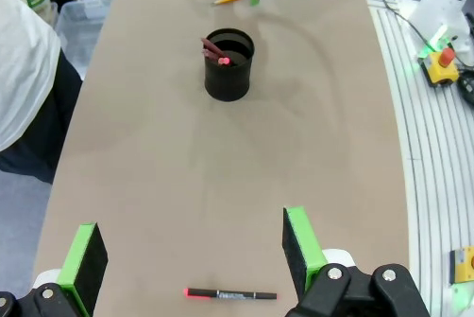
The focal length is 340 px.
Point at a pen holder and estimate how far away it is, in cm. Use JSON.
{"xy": [227, 81], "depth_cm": 55.0}
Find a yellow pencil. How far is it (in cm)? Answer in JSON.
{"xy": [218, 1], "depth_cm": 71.2}
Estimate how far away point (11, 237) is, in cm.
143.7
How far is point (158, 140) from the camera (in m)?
0.574
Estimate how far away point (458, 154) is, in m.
0.650
